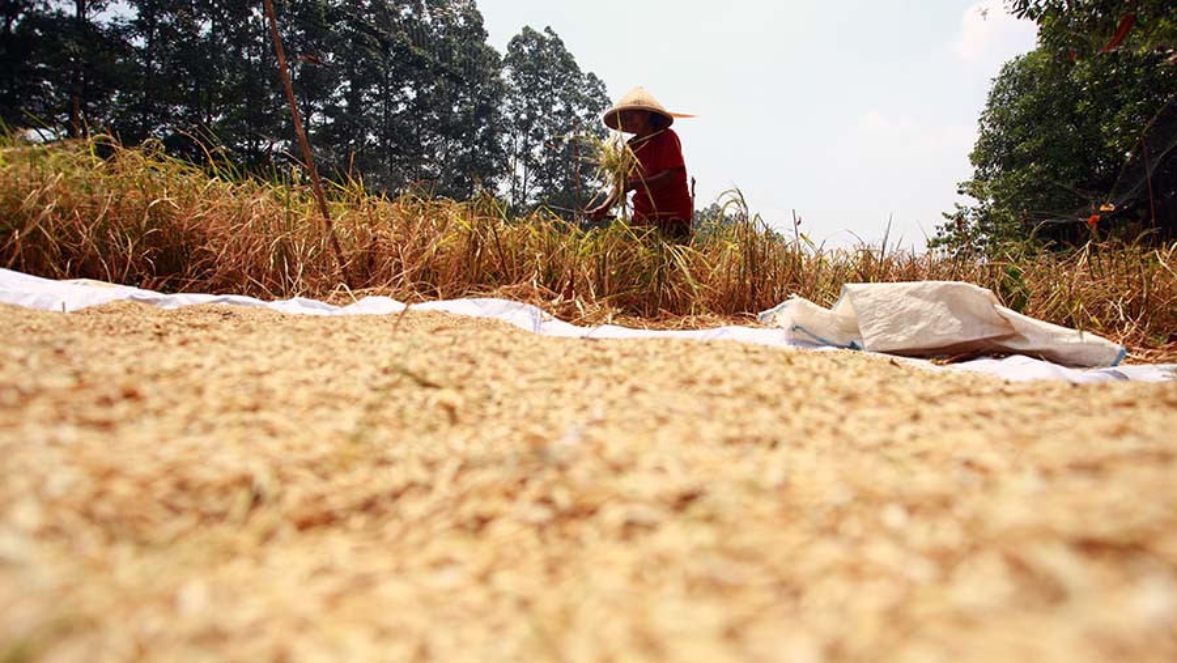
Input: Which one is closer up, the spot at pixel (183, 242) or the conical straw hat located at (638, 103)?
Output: spot at pixel (183, 242)
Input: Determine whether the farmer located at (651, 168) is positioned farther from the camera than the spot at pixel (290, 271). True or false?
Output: True
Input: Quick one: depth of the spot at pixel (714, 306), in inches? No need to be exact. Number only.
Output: 104
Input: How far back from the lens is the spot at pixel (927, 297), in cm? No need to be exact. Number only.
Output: 205
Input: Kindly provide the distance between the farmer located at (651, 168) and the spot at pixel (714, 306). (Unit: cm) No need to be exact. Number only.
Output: 83
